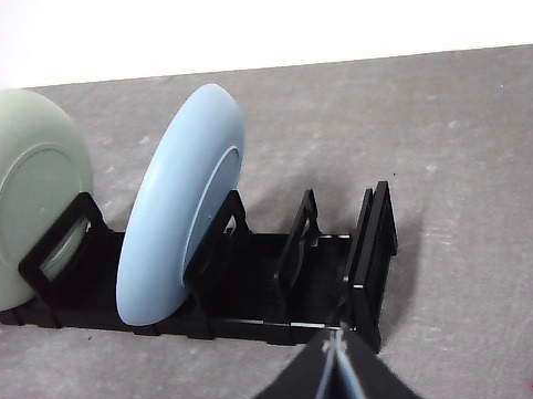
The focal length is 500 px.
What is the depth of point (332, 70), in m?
0.755
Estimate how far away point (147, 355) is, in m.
0.426
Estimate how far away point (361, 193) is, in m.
0.532
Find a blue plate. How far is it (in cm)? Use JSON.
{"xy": [178, 233], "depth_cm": 32.8}
